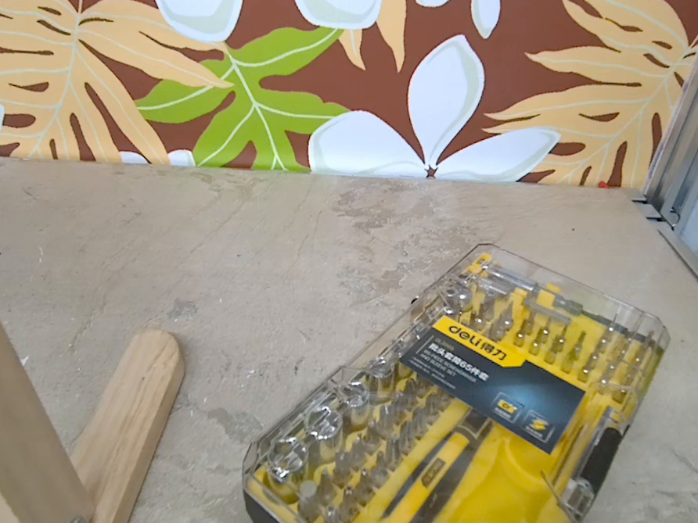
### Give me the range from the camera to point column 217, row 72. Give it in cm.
approx. 46.1 cm

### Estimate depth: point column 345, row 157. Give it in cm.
approx. 50.2 cm

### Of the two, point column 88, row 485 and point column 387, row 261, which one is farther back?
point column 387, row 261

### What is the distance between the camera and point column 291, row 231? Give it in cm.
approx. 38.8 cm

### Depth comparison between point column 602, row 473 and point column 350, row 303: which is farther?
point column 350, row 303

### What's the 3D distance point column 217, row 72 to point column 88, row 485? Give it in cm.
approx. 34.6 cm

